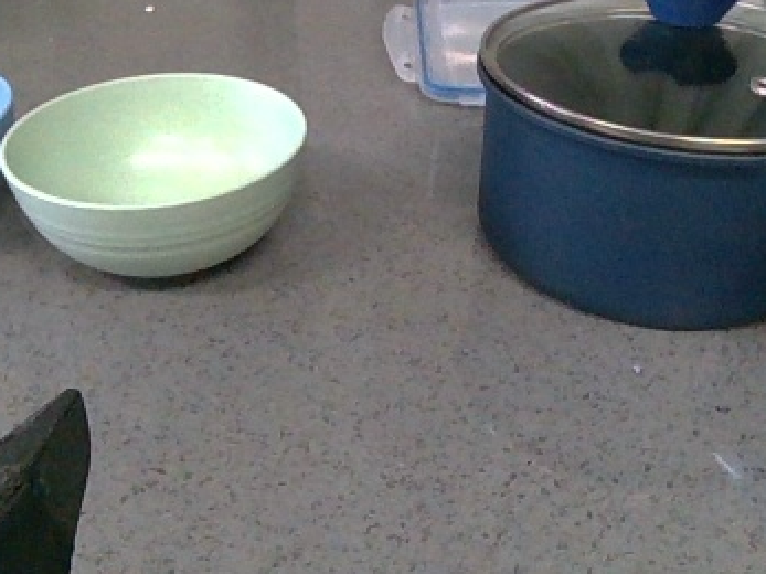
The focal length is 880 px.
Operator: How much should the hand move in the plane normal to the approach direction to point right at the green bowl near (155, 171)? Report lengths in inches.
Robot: The alignment correction needed for the green bowl near (155, 171) in the gripper frame is 4.5 in left and 5.3 in down.
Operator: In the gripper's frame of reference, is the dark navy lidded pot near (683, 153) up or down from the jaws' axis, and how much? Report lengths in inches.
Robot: The TCP, moving up or down in the gripper's frame to center on the dark navy lidded pot near (683, 153), needs to go 2.6 in down.
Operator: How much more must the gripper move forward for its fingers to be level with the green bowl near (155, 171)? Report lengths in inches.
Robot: The axial distance from the jaws to the green bowl near (155, 171) is 12.7 in.
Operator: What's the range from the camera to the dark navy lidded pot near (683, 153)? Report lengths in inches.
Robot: The camera is separated from the dark navy lidded pot near (683, 153) by 12.2 in.
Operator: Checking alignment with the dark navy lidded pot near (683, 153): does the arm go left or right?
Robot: Compared with the jaws, the dark navy lidded pot near (683, 153) is off to the right.
